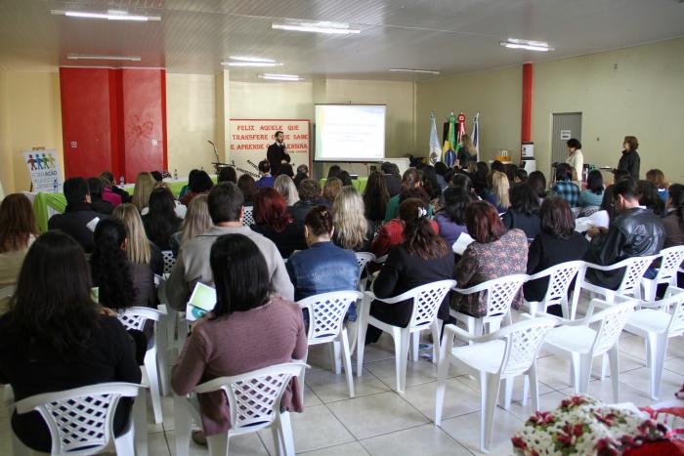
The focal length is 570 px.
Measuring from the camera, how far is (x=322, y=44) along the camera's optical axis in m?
9.25

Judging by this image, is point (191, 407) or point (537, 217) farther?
point (537, 217)

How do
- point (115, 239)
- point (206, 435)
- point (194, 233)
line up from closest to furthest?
point (206, 435) < point (115, 239) < point (194, 233)

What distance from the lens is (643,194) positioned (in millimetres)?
4828

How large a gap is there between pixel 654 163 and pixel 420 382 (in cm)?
745

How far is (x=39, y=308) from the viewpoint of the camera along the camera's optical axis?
192 cm

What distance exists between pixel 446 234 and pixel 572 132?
7.66 metres

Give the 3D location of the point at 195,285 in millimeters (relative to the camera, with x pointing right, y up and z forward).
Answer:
(-722, -285, 2801)

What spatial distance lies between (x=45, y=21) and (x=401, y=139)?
9862 millimetres

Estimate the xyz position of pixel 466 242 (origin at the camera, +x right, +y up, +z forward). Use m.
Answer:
(0.90, -0.11, 4.08)

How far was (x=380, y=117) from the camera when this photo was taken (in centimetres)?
1377

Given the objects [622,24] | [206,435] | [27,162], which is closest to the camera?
[206,435]

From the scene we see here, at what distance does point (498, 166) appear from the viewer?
7.78 metres

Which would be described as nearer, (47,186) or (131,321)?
(131,321)

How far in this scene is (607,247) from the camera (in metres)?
4.16

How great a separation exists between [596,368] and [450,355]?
4.95 ft

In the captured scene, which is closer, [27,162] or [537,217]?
[537,217]

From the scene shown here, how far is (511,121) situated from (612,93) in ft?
8.59

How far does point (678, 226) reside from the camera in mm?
4641

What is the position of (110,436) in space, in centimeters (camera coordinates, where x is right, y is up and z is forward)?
(-87, -79, 214)

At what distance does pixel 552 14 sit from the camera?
6883mm

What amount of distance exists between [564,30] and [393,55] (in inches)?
131

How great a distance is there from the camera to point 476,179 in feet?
23.7
